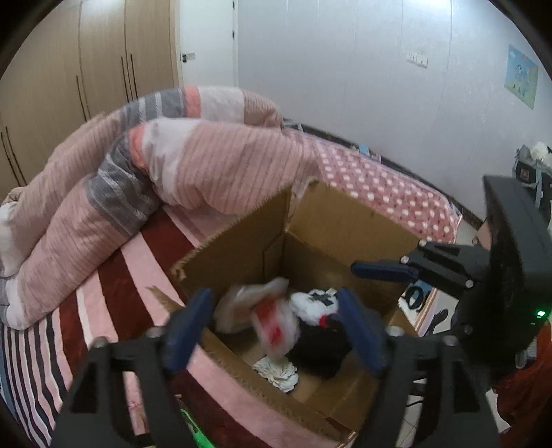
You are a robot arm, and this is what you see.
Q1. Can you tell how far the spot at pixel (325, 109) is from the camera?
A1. 1782 mm

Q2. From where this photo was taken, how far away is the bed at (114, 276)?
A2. 317 mm

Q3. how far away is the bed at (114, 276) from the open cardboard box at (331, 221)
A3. 395 mm

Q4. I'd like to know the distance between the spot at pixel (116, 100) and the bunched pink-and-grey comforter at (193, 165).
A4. 1752 mm

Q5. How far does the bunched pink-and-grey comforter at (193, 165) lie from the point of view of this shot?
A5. 302 mm

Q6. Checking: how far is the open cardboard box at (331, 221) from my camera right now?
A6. 213 mm

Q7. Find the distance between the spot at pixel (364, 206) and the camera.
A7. 193 mm

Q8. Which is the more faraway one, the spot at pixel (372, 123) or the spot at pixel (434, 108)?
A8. the spot at pixel (372, 123)

